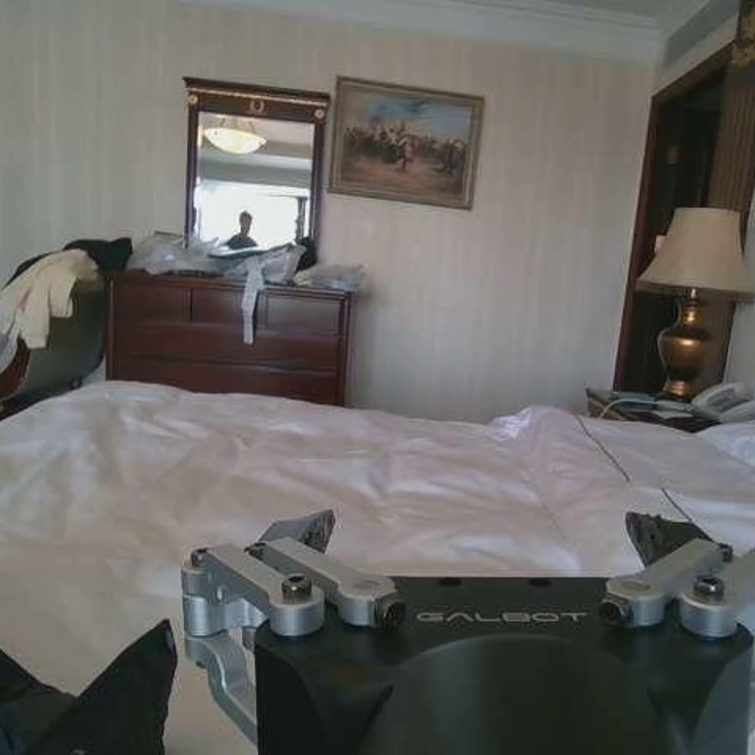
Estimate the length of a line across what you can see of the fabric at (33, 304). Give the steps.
Real size ~ 48.3 cm
Edge pixels: (8, 335), (80, 250)
Size in pixels = sqrt((80 - 8)**2 + (335 - 250)**2) = 111 px
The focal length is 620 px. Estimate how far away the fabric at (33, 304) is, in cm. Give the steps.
Distance from the camera = focal length * real size / size in pixels = 620 * 48.3 / 111 = 269.8 cm
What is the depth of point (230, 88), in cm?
324.8
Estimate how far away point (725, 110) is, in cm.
264.8
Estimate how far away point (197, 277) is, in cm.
299.6
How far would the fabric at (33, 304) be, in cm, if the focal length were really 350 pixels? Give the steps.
Distance from the camera = focal length * real size / size in pixels = 350 * 48.3 / 111 = 152.3 cm
